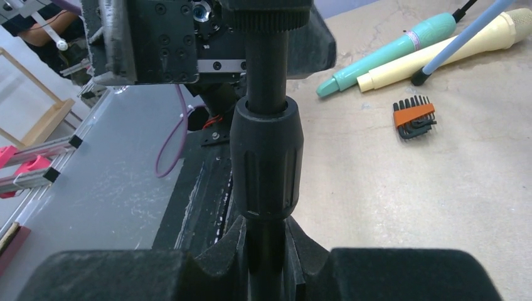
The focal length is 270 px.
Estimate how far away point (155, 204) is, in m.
0.462
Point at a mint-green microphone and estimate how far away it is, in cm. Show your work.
Pixel: (433, 31)
Endpoints: (317, 88), (464, 14)
Size in the image = sqrt((464 - 317)^2 + (88 - 14)^2) = 165 px
Actual size ≈ 27.6 cm
Distance from the camera = focal length * actual size / size in the image = 270 * 27.6 / 165 = 45.2 cm
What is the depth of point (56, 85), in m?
2.401
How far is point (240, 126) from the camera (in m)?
0.083
